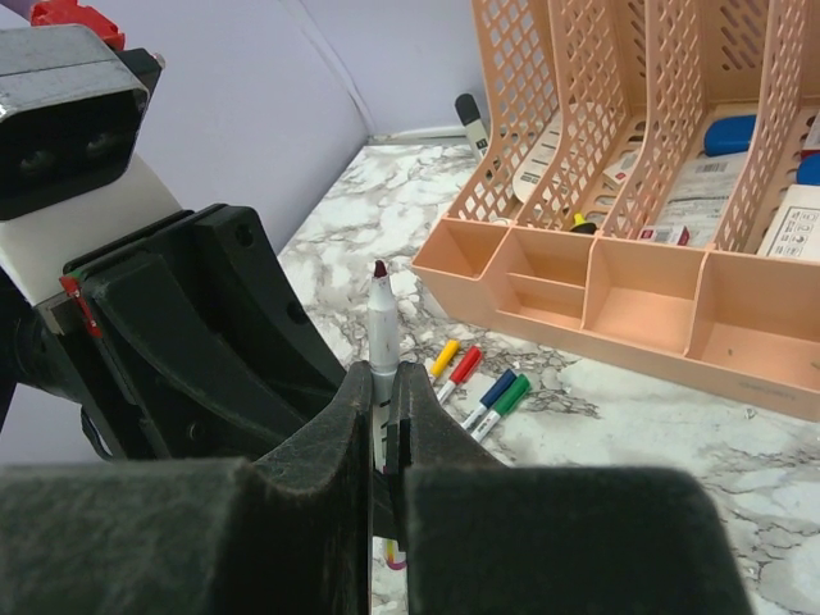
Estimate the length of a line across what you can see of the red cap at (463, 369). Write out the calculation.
Actual size ≈ 3.8 cm
Opposite edges: (455, 382), (479, 349)
Size in pixels = sqrt((479 - 455)^2 + (382 - 349)^2) = 41 px
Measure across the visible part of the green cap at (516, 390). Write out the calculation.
Actual size ≈ 3.9 cm
Opposite edges: (499, 412), (527, 378)
Size in pixels = sqrt((527 - 499)^2 + (412 - 378)^2) = 44 px
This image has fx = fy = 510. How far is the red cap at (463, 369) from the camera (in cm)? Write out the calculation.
Distance from the camera = focal length * actual size / size in pixels = 510 * 3.8 / 41 = 47.3 cm
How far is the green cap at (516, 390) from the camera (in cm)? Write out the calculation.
Distance from the camera = focal length * actual size / size in pixels = 510 * 3.9 / 44 = 45.2 cm
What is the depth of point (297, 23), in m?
0.754
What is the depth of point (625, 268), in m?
0.407
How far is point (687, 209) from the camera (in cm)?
45.6
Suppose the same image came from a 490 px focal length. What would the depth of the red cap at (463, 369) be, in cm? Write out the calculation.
Distance from the camera = focal length * actual size / size in pixels = 490 * 3.8 / 41 = 45.4 cm
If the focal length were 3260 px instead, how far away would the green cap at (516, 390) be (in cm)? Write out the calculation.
Distance from the camera = focal length * actual size / size in pixels = 3260 * 3.9 / 44 = 289.0 cm
